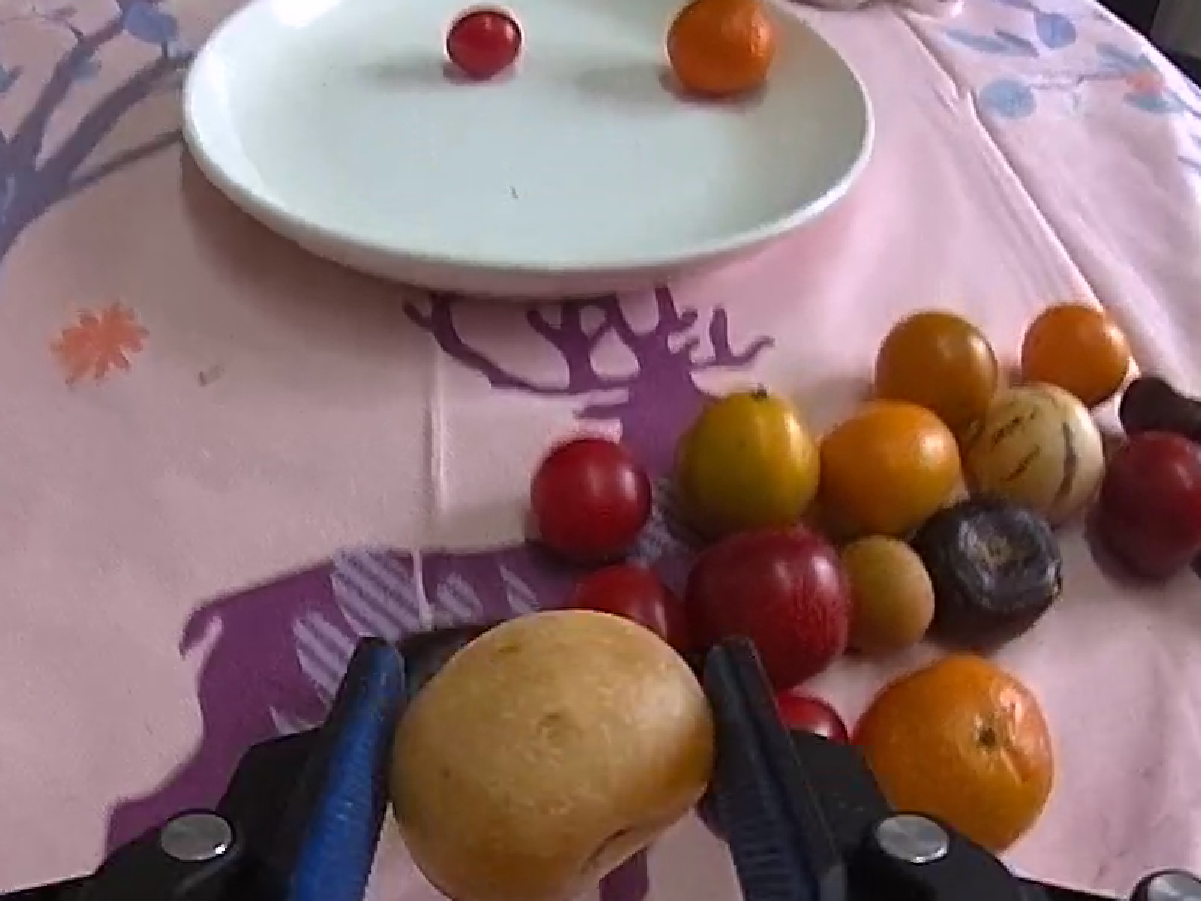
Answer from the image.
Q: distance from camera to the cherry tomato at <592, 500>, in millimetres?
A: That's 216 millimetres.
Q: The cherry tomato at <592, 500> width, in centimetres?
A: I'd put it at 2.8 centimetres.
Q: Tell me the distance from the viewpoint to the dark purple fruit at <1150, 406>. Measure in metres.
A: About 0.242 metres from the camera.
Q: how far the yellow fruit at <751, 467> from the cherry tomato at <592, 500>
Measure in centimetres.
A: 3.9 centimetres
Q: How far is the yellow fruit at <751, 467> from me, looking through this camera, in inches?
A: Close to 8.5 inches.
